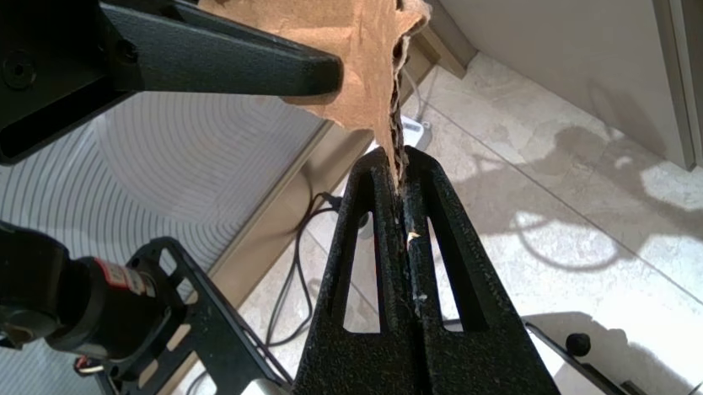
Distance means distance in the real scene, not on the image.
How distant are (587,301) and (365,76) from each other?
28.39 inches

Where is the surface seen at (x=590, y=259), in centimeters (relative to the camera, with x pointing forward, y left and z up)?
(76.8, -33.5, -8.7)

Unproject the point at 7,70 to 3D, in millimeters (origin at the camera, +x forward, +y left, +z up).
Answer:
(146, 94, 35)

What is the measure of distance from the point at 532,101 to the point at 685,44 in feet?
1.425

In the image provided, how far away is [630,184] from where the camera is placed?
0.768 meters

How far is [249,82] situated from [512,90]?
0.838 m

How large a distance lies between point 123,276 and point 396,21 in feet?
1.460

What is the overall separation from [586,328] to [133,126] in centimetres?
69.6

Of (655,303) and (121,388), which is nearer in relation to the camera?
(121,388)

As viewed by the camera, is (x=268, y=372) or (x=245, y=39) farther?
(x=268, y=372)

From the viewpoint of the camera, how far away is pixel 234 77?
150mm

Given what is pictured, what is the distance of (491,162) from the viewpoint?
90.3 centimetres

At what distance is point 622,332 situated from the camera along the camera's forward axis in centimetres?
71.8

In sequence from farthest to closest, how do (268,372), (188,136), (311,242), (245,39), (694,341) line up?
(311,242) → (188,136) → (694,341) → (268,372) → (245,39)

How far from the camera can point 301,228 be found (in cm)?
107.2

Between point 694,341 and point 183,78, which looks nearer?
point 183,78

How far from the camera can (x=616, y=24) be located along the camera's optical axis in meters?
0.480

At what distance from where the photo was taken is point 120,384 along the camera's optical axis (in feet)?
1.736

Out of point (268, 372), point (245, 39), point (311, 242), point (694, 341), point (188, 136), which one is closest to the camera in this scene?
point (245, 39)

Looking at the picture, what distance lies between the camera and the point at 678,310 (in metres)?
0.691

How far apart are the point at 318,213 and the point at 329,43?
929 millimetres

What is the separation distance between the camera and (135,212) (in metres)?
0.879

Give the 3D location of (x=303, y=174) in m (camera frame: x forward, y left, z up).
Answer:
(1.018, 0.092, 0.043)
